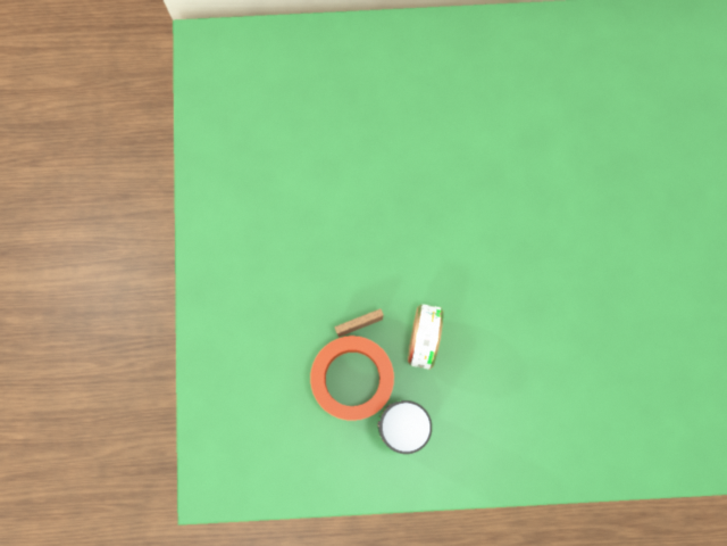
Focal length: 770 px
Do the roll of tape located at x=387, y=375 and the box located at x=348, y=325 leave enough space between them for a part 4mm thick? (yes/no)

Yes

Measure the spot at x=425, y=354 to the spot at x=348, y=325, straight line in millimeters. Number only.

112

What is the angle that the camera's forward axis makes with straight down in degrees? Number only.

10

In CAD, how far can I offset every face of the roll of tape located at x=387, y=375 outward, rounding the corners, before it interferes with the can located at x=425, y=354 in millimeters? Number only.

22

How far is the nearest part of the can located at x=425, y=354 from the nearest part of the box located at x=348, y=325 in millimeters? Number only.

44

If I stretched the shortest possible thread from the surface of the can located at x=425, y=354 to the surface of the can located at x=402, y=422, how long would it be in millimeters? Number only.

48

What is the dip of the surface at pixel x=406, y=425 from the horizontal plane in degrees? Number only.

0

